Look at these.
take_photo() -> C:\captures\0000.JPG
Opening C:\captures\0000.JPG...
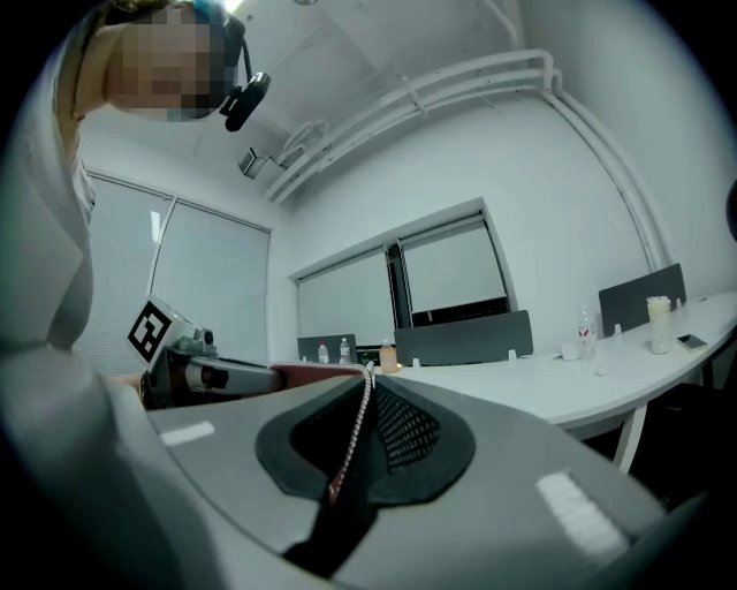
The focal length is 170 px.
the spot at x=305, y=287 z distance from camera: 2.01 m.
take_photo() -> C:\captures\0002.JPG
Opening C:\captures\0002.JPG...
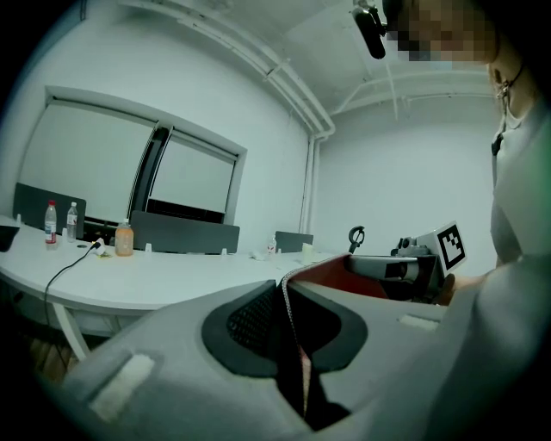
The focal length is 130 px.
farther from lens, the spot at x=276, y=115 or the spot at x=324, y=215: The spot at x=324, y=215.
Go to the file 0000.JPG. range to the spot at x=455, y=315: 1.19 m.
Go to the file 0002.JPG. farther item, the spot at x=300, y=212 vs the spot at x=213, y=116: The spot at x=300, y=212.
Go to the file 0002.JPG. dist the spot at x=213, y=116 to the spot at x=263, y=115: 0.65 m.
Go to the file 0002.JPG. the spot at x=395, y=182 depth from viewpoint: 1.38 m.
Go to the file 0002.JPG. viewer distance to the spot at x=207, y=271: 0.62 m.
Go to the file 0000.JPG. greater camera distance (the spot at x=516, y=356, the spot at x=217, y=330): The spot at x=217, y=330.
